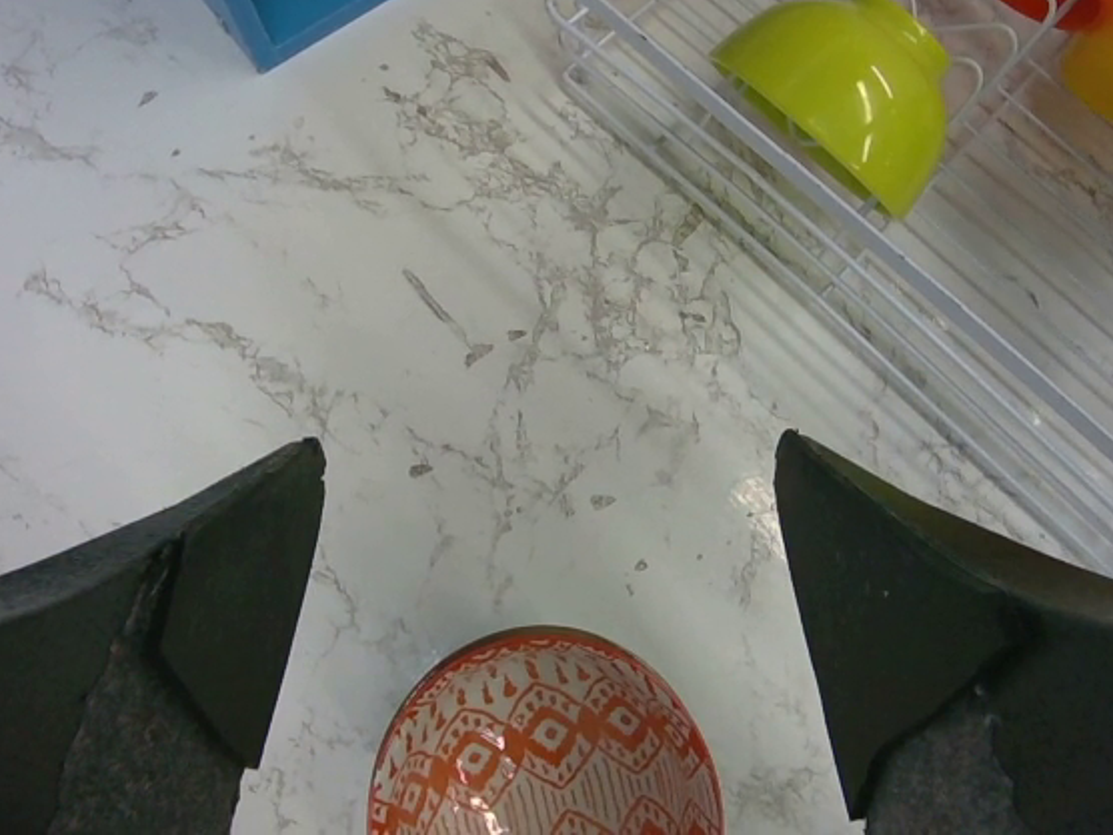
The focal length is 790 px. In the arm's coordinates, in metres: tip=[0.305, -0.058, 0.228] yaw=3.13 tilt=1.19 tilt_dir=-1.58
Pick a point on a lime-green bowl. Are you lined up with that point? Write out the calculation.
Lime-green bowl: pixel (839, 73)
Spot straight below the gripper: (553, 547)
Gap right in the picture: about 0.110 m
Gap up in the picture: about 0.166 m
Picture right, in the arm's axes = (cos(yaw), sin(yaw)) = (cos(3.13), sin(3.13)) = (-1.000, 0.012)
Picture up, in the arm's axes = (-sin(yaw), cos(yaw)) = (-0.012, -1.000)
Move = gap right * picture right + gap up * picture up = 0.110 * (-1.000, 0.012) + 0.166 * (-0.012, -1.000) = (-0.112, -0.165) m
Target = tip + move = (0.305, -0.058) + (-0.112, -0.165) = (0.193, -0.223) m
Distance to move = sqrt((-0.112)^2 + (-0.165)^2) = 0.199 m
Lined up (within 0.02 m)? 0.199 >= 0.02, so no
